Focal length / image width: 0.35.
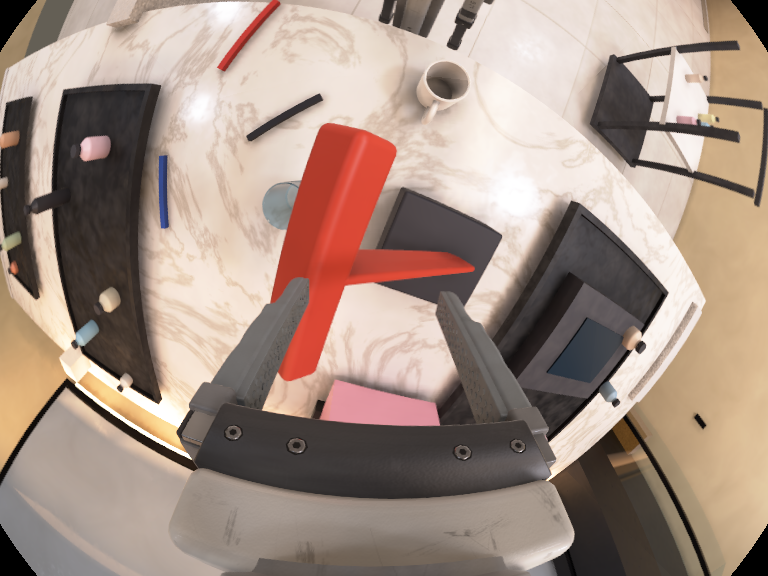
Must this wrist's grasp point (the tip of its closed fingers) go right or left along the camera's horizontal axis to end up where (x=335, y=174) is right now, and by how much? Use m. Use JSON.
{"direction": "left", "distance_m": 0.024}

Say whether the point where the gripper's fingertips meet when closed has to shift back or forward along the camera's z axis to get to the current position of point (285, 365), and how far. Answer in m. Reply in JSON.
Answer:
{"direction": "forward", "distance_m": 0.053}

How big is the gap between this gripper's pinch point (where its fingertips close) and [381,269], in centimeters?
8.4

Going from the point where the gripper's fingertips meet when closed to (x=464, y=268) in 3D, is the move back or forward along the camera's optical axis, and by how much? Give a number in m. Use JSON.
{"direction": "forward", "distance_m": 0.217}

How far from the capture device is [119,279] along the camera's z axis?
46.2cm

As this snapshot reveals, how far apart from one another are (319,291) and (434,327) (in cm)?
43.4

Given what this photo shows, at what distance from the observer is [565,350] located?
0.505 meters

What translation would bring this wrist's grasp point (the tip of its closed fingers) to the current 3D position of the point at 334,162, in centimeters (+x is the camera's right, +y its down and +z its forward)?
(-2.5, -8.5, -1.1)

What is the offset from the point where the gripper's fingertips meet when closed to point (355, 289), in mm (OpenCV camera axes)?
(-51, -3, 373)

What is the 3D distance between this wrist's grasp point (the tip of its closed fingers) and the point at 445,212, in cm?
27.8

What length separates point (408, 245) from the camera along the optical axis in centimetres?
42.0

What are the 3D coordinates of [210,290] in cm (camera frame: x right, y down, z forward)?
(-39.6, 0.6, 53.3)

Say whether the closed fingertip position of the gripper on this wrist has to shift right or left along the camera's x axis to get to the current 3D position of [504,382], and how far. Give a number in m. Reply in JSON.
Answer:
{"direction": "right", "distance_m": 0.051}

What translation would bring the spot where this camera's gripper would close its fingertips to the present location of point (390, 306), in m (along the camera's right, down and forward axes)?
(0.020, 0.033, 0.393)

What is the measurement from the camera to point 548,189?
17.81 inches

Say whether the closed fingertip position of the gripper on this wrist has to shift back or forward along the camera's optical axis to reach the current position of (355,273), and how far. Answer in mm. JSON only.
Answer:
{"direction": "forward", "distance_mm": 51}

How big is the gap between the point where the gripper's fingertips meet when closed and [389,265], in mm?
103

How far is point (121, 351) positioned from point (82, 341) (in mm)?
151

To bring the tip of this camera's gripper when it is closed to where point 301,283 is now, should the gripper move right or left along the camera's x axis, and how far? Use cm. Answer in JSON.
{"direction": "left", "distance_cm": 4.2}

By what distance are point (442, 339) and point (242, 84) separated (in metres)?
0.676
